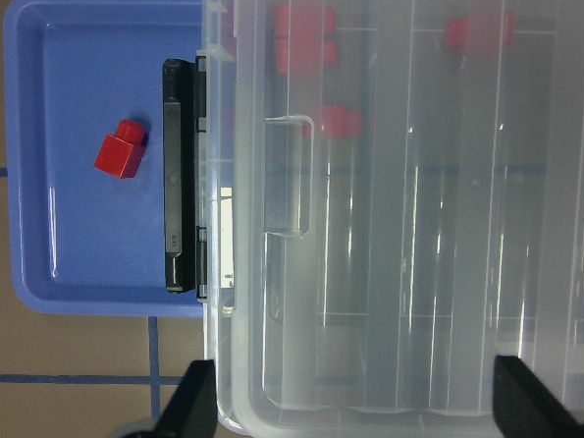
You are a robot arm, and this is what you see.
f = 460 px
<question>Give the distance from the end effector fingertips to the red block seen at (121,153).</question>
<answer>roughly 0.376 m</answer>
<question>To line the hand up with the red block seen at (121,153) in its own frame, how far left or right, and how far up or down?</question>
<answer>0.210 m left, 0.074 m up</answer>
